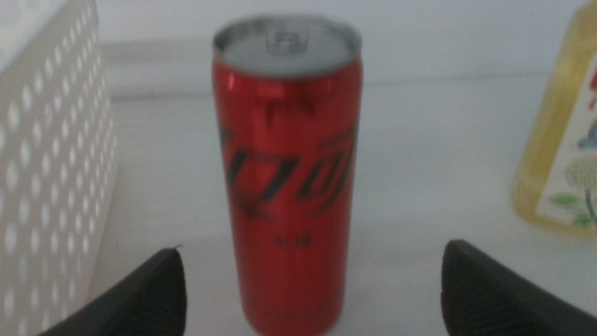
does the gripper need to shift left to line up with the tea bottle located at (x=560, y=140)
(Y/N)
N.

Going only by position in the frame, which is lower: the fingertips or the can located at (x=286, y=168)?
The fingertips.

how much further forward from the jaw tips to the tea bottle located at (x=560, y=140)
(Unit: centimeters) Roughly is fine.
Approx. 14 centimeters.

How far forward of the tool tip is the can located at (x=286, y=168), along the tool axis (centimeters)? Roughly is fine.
Approx. 4 centimeters.

